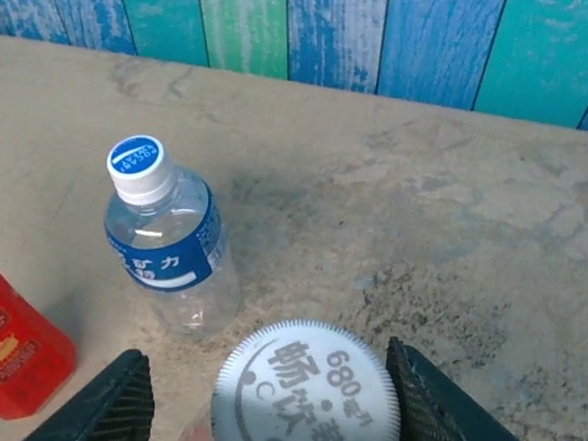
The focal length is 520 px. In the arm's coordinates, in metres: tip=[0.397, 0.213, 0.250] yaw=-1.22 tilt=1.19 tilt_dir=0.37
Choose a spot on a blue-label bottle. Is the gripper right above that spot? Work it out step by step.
Blue-label bottle: pixel (168, 242)
Going straight down, the gripper lands at: (267, 374)
Gap right in the picture: about -0.061 m
Gap up in the picture: about 0.122 m
Picture right, in the arm's axes = (cos(yaw), sin(yaw)) = (cos(-1.22), sin(-1.22)) = (0.344, -0.939)
Picture up, in the arm's axes = (-sin(yaw), cos(yaw)) = (0.939, 0.344)
Move = gap right * picture right + gap up * picture up = -0.061 * (0.344, -0.939) + 0.122 * (0.939, 0.344) = (0.094, 0.099) m
Goal = tip + move = (0.397, 0.213) + (0.094, 0.099) = (0.491, 0.312) m
Length of the move = sqrt(0.094^2 + 0.099^2) = 0.137 m
Lined up (within 0.02 m)? 0.137 >= 0.02, so no
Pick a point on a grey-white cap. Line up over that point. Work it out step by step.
Grey-white cap: pixel (305, 412)
Going straight down, the gripper lands at: (267, 374)
Gap right in the picture: about 0.007 m
Gap up in the picture: about -0.009 m
Picture right, in the arm's axes = (cos(yaw), sin(yaw)) = (cos(-1.22), sin(-1.22)) = (0.344, -0.939)
Picture up, in the arm's axes = (-sin(yaw), cos(yaw)) = (0.939, 0.344)
Move = gap right * picture right + gap up * picture up = 0.007 * (0.344, -0.939) + (-0.009) * (0.939, 0.344) = (-0.006, -0.010) m
Goal = tip + move = (0.397, 0.213) + (-0.006, -0.010) = (0.391, 0.203) m
Length of the move = sqrt((-0.006)^2 + (-0.010)^2) = 0.012 m
Lined up already (within 0.02 m)? 0.012 < 0.02, so yes
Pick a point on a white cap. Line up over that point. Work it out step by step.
White cap: pixel (136, 160)
Going straight down, the gripper lands at: (267, 374)
Gap right in the picture: about -0.069 m
Gap up in the picture: about 0.142 m
Picture right, in the arm's axes = (cos(yaw), sin(yaw)) = (cos(-1.22), sin(-1.22)) = (0.344, -0.939)
Picture up, in the arm's axes = (-sin(yaw), cos(yaw)) = (0.939, 0.344)
Move = gap right * picture right + gap up * picture up = -0.069 * (0.344, -0.939) + 0.142 * (0.939, 0.344) = (0.110, 0.114) m
Goal = tip + move = (0.397, 0.213) + (0.110, 0.114) = (0.507, 0.327) m
Length of the move = sqrt(0.110^2 + 0.114^2) = 0.158 m
Lined up already (within 0.02 m)? 0.158 >= 0.02, so no
